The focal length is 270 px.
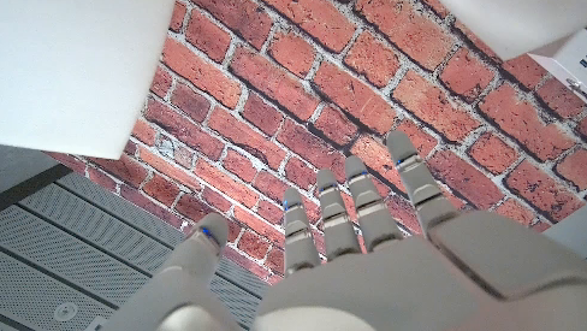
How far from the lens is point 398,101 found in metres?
0.53

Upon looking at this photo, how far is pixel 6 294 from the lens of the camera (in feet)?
3.46

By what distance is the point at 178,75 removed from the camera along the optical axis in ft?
1.95

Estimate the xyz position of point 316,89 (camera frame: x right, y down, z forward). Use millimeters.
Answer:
(48, -138, 550)

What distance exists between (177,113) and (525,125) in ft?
2.35

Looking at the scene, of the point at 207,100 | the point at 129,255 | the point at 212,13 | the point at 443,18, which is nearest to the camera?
the point at 443,18

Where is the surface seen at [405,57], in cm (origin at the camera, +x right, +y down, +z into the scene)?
(20.5, -17.9, 49.8)

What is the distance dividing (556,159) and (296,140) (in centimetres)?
51.8

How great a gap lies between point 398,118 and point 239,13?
354 millimetres

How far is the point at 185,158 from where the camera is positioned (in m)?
0.68

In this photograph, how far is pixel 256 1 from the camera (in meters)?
0.51

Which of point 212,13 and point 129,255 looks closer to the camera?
point 212,13

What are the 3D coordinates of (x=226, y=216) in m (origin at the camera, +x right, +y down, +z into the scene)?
(-0.187, 0.133, 0.751)

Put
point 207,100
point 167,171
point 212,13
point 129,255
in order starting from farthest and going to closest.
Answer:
point 129,255, point 167,171, point 207,100, point 212,13

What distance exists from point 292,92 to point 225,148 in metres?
0.21

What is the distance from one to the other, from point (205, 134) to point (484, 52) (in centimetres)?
57.5

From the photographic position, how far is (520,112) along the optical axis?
49.6cm

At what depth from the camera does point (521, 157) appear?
1.724ft

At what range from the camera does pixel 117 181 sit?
2.427 ft

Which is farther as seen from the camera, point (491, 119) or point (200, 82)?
point (200, 82)

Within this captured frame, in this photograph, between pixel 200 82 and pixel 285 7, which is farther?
pixel 200 82

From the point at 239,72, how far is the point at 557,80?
0.58m

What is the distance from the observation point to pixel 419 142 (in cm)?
55.3
